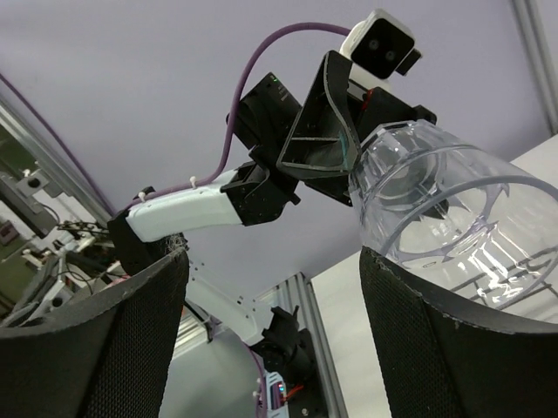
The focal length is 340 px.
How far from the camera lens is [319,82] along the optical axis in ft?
0.84

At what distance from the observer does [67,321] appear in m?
0.07

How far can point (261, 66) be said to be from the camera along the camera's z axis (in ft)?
2.35

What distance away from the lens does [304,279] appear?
0.92 metres

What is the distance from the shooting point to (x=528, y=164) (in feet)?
2.44

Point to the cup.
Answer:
(453, 209)

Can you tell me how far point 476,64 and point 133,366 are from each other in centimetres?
89.6

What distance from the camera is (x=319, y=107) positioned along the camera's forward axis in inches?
10.12

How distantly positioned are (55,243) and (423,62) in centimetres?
427.5

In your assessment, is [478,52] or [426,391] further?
[478,52]

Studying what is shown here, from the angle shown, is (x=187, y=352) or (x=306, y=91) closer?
(x=306, y=91)

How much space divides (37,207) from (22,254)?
4280 millimetres

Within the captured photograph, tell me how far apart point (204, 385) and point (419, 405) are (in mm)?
814

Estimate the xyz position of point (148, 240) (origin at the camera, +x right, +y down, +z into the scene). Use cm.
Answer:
(-18.6, 4.5, 49.1)

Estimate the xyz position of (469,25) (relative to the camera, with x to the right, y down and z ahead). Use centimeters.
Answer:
(40.9, -39.3, 71.7)

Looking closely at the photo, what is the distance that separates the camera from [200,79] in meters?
0.72

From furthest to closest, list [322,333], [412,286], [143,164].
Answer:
[143,164] → [322,333] → [412,286]

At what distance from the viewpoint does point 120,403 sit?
0.08 m
